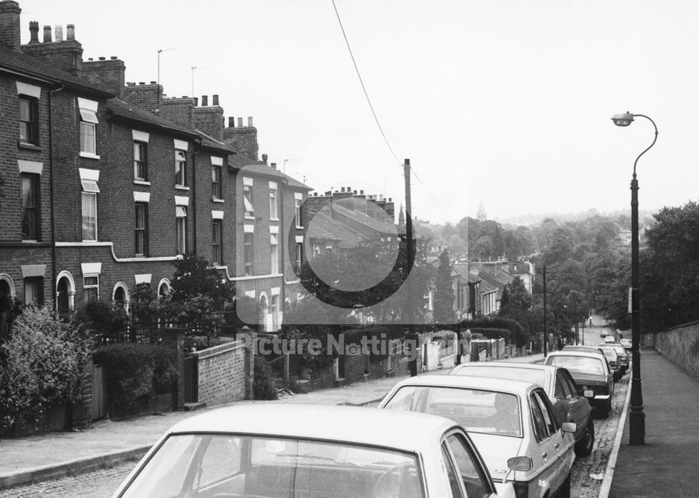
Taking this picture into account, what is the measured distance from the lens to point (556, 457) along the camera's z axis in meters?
8.31

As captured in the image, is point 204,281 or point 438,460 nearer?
point 438,460

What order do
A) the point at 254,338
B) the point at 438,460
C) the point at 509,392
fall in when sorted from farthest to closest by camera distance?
the point at 254,338 > the point at 509,392 > the point at 438,460

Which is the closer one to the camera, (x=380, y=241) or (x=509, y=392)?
(x=509, y=392)

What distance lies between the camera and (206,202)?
35.6 m

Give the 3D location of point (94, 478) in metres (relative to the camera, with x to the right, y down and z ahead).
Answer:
(-3.68, 3.31, 11.36)

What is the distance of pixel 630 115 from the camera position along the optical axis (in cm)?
1659

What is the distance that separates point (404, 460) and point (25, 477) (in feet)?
27.3

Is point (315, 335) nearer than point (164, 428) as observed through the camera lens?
No

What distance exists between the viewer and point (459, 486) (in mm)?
4299

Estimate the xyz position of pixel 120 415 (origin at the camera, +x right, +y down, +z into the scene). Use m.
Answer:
(-5.15, 3.75, 17.71)

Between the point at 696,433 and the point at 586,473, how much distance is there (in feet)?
20.1

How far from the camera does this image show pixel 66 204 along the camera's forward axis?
2558cm

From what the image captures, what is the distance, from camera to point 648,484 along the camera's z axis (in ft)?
38.2

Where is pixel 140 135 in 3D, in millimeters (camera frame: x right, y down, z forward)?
(-8027, -4345, 30165)

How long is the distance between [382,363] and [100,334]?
64.0ft

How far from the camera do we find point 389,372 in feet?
126

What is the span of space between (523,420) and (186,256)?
2209 cm

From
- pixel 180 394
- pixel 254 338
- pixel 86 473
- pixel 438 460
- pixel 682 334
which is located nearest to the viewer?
pixel 438 460

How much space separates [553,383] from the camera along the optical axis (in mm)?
11804

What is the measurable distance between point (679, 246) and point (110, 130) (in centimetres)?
5666

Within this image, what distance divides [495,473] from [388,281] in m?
27.8

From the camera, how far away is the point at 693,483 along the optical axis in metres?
11.6
